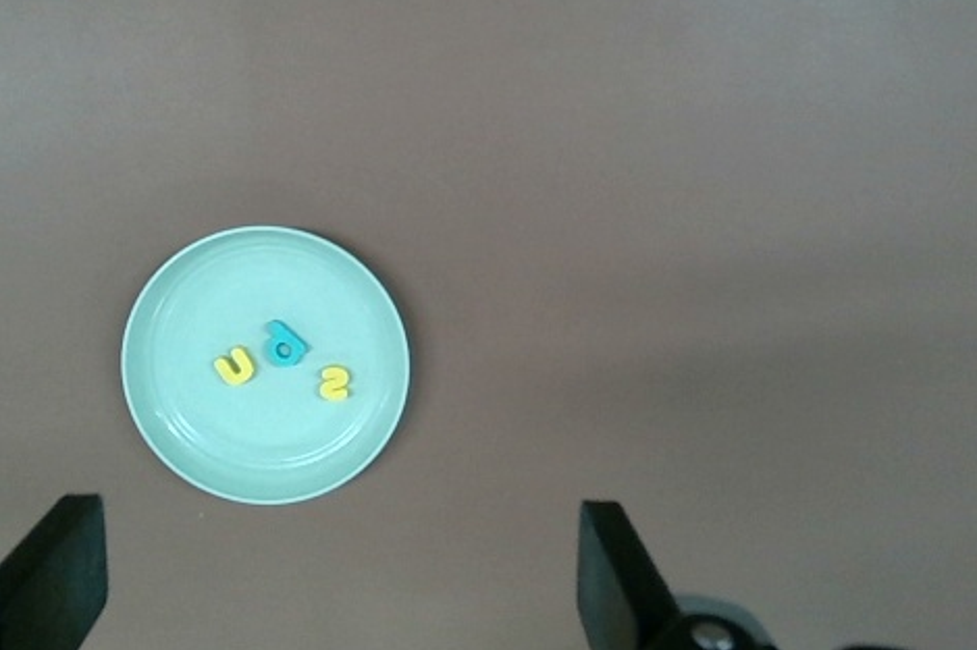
The breadth of the blue plate is about 0.20 m.
The z-distance from the camera to the blue plate is 0.58 m.
